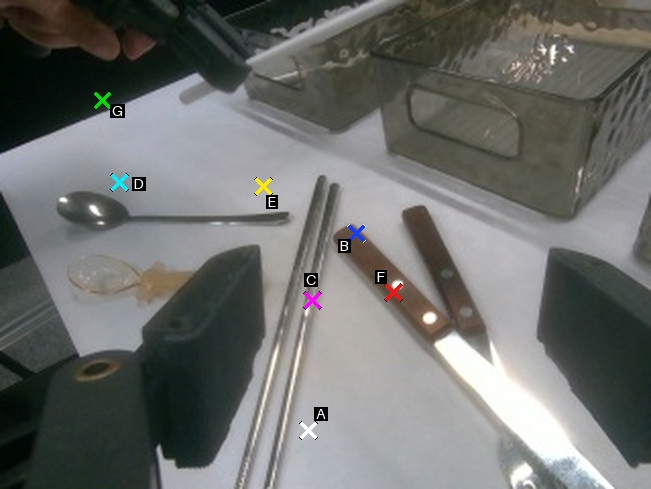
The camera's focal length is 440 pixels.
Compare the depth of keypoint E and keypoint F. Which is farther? Keypoint E.
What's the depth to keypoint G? 114 cm.
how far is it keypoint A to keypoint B 12 cm.
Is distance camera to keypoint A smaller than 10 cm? No.
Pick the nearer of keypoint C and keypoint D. Keypoint C.
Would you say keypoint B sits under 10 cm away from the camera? No.
